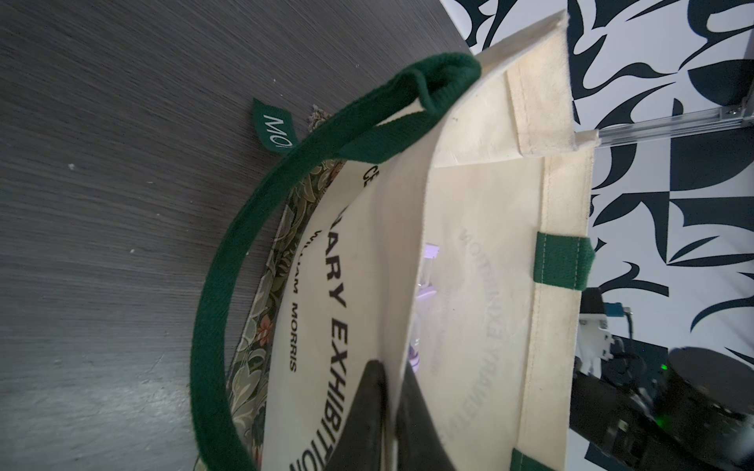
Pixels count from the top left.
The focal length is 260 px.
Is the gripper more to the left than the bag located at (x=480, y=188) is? yes
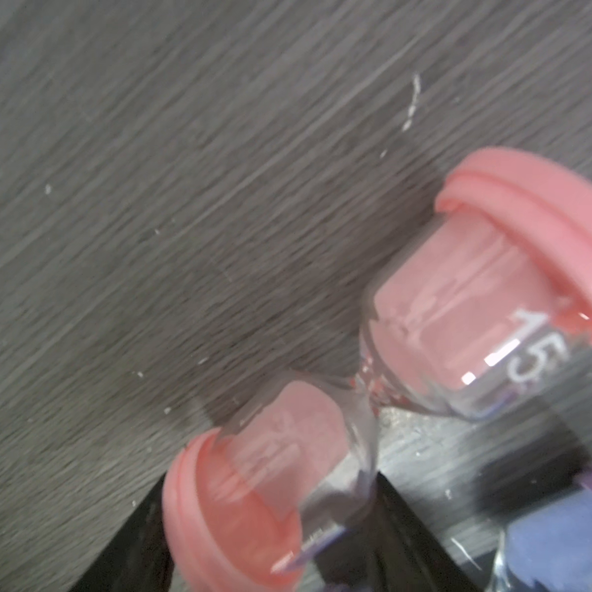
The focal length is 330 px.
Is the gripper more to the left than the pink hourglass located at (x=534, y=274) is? yes
